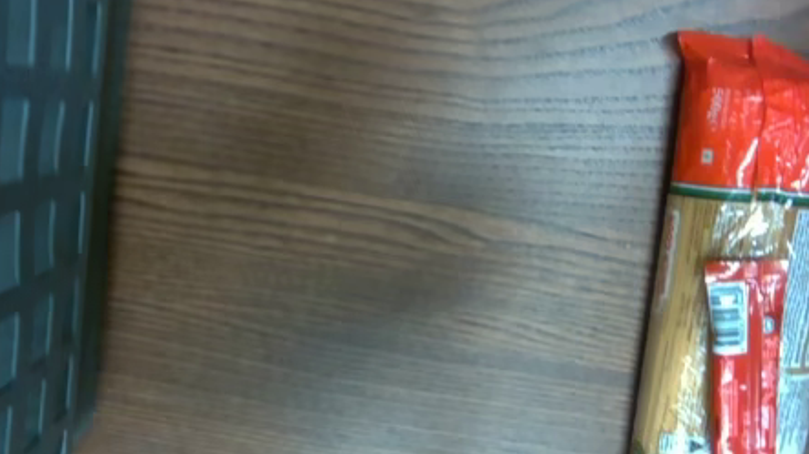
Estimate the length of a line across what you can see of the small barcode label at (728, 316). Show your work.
Real size ≈ 3.2 cm
Opposite edges: (727, 284), (731, 355)
Size in pixels = sqrt((731 - 727)^2 + (355 - 284)^2) = 71 px
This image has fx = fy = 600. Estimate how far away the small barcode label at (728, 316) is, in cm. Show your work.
Depth = focal length * real size / size in pixels = 600 * 3.2 / 71 = 27.0 cm
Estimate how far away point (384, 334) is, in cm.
30.5
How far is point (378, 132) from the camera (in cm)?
27.7
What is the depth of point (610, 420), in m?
0.319
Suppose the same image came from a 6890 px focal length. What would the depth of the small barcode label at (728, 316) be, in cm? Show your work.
Depth = focal length * real size / size in pixels = 6890 * 3.2 / 71 = 310.5 cm
